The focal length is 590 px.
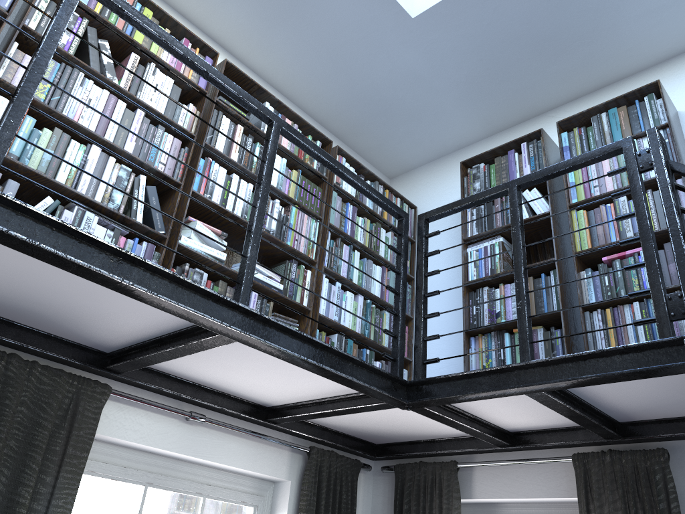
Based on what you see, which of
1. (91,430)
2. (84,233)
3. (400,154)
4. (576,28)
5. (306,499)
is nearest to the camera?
(84,233)

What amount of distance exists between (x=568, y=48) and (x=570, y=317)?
1570 mm

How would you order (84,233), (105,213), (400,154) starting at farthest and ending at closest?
(400,154), (105,213), (84,233)

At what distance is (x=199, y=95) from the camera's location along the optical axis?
3.04 meters

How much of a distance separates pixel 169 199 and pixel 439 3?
5.87 ft

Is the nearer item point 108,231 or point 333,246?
point 108,231

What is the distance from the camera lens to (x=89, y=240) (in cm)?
161

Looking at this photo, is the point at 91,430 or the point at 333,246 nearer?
the point at 91,430

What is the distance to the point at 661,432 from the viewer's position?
256 centimetres

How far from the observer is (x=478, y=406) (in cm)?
265

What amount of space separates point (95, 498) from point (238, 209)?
1.42 m

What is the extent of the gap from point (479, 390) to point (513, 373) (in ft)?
0.49

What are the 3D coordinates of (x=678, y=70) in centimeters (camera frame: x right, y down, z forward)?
(190, -92, 334)

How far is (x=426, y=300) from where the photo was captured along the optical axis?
2.66 m

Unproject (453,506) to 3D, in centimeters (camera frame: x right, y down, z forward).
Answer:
(56, 139, 302)

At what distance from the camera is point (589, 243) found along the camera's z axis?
9.66ft

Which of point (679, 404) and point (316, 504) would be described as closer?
point (679, 404)

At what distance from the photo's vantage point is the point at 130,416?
8.30ft

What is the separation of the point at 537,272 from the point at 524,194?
0.48 metres

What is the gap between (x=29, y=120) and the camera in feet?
7.54

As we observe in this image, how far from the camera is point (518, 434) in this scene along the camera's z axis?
118 inches

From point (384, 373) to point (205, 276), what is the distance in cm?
94

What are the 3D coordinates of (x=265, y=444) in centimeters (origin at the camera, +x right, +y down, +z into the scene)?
(-39, 107, 302)
